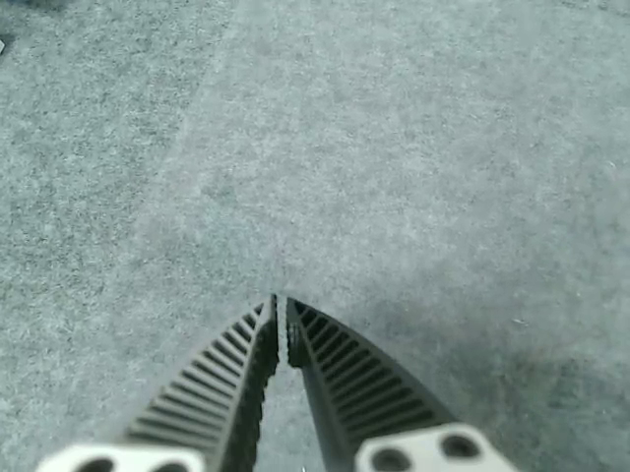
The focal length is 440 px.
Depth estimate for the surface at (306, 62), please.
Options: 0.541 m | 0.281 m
0.281 m
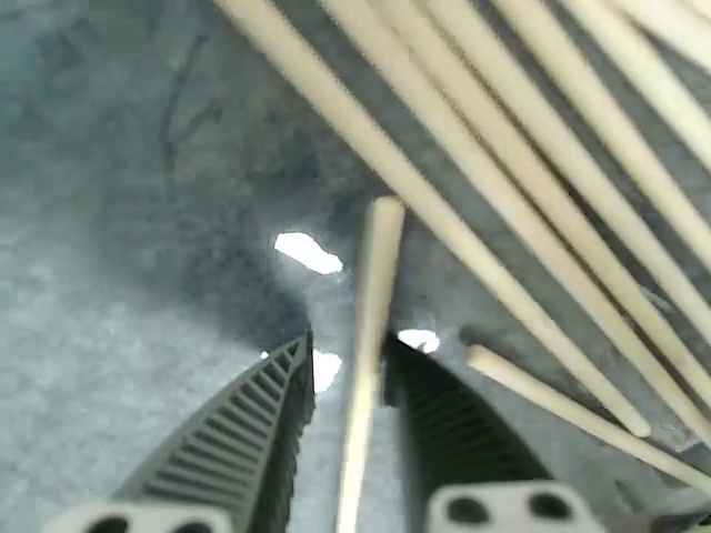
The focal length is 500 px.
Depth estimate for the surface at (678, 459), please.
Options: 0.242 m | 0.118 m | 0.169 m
0.169 m
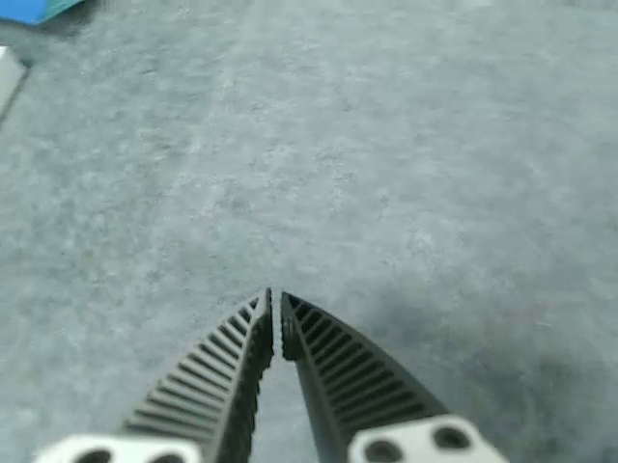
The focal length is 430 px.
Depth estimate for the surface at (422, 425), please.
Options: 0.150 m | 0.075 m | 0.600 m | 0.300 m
0.075 m
